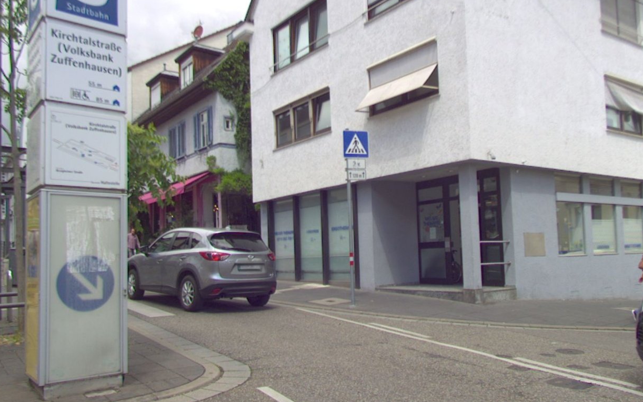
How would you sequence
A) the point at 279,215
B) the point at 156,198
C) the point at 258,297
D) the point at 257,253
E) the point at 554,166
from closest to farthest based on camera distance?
the point at 156,198 < the point at 257,253 < the point at 258,297 < the point at 554,166 < the point at 279,215

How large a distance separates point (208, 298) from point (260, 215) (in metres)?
11.6

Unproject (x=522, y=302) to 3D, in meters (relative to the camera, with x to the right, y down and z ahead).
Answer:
(4.07, 1.99, 10.56)

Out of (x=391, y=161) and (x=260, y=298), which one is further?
(x=391, y=161)

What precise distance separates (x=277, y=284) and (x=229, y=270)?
106 cm

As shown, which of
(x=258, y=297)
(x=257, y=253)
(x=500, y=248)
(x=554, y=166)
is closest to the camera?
(x=257, y=253)

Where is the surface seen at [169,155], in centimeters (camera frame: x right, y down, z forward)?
(-190, -55, 658)

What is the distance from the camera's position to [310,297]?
11.7 m

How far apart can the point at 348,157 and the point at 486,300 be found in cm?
509

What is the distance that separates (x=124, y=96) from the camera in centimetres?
535

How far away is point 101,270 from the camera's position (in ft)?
16.0

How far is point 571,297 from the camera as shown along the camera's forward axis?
1198 centimetres

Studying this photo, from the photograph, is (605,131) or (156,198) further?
(605,131)

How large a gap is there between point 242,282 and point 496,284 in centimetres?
550

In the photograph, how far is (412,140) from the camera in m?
12.0

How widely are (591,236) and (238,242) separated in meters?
9.36

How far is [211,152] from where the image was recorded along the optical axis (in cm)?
2063

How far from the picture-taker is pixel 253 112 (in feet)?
58.3

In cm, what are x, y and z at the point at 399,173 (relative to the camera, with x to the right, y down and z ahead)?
(205, -69, 1378)

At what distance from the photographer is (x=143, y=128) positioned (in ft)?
21.2

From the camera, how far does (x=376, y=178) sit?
45.0 ft

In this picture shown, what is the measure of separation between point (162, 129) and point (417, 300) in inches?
251

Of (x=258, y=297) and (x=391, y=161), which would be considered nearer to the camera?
(x=258, y=297)
